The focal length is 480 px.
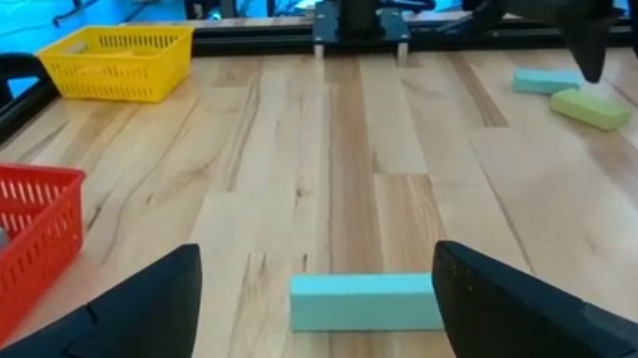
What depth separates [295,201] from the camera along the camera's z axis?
1.208 ft

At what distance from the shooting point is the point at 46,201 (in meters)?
0.31

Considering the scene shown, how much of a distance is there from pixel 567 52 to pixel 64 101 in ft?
2.02

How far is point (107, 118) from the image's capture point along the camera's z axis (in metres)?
0.49

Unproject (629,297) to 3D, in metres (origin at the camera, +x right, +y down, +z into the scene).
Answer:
(0.175, 0.068, 0.290)

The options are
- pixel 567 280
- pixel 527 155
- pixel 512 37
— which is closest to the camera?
pixel 567 280

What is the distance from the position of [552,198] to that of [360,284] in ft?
0.63

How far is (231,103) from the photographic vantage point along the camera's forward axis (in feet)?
1.71

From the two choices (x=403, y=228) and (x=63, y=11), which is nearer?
(x=403, y=228)

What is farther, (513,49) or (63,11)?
(63,11)

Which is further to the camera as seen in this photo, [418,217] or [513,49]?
[513,49]

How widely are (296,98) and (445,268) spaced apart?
44.0 cm

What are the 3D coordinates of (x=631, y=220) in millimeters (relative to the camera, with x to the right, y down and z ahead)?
(213, 29, 350)

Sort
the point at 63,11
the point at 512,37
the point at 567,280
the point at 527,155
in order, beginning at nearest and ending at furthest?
the point at 567,280
the point at 527,155
the point at 512,37
the point at 63,11

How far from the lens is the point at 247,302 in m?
0.28

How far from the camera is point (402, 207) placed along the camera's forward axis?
363 mm

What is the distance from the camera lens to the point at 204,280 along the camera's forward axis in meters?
0.30

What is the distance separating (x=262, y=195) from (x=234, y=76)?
0.850 feet

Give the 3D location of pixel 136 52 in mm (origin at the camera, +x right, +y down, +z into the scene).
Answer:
(-234, -161, 593)

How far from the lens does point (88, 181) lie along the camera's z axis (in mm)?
391

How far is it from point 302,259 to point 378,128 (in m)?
0.19

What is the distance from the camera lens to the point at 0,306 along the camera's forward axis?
24.2 centimetres

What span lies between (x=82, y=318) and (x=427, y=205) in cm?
31.7
